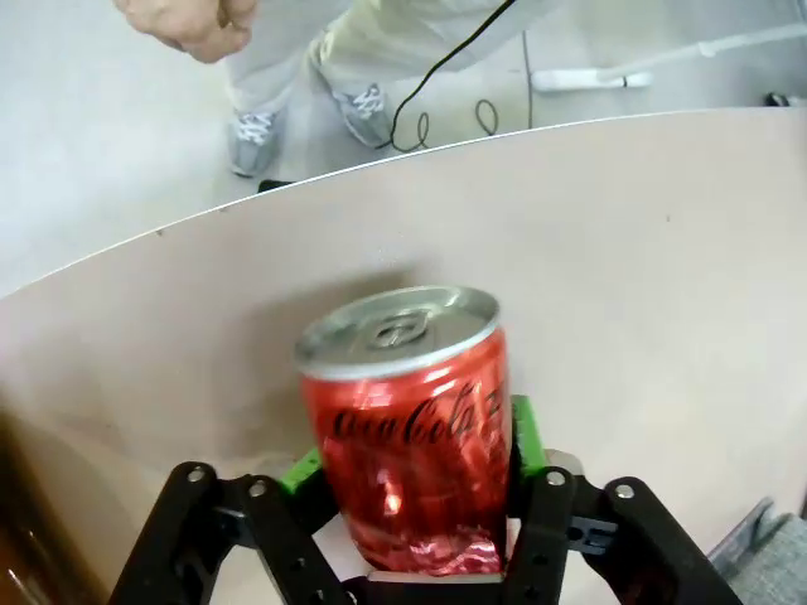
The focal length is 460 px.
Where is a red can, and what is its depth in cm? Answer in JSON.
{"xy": [405, 366], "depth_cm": 9.2}
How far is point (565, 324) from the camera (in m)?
0.177
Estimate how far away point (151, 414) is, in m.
0.130
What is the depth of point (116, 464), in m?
0.126
